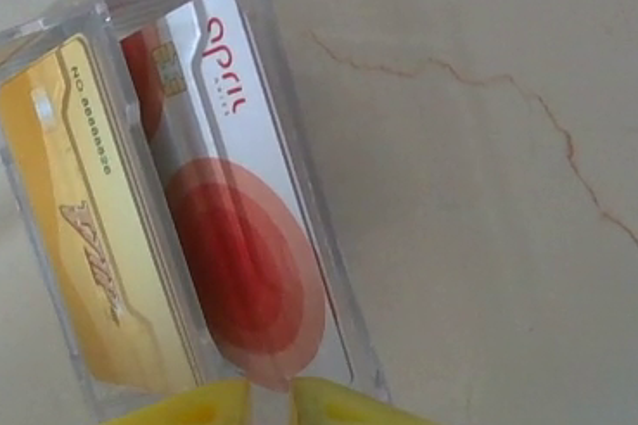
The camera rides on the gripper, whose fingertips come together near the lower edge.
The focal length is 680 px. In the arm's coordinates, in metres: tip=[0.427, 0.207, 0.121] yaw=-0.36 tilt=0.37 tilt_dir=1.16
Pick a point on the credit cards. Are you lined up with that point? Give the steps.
Credit cards: pixel (232, 254)
Spot straight below the gripper: (264, 303)
Offset right in the image ≈ -0.007 m
Offset up in the image ≈ 0.009 m
Image right, in the arm's axes = (cos(yaw), sin(yaw)) = (cos(-0.36), sin(-0.36)) = (0.936, -0.352)
Image up, in the arm's axes = (-sin(yaw), cos(yaw)) = (0.352, 0.936)
Move = offset right · image right + offset up · image up = -0.007 · (0.936, -0.352) + 0.009 · (0.352, 0.936) = (-0.003, 0.011) m
Goal = tip + move = (0.427, 0.207) + (-0.003, 0.011) = (0.424, 0.218) m
Distance to move = √((-0.003)² + 0.011²) = 0.011 m
Lined up (within 0.02 m)? 0.011 < 0.02, so yes
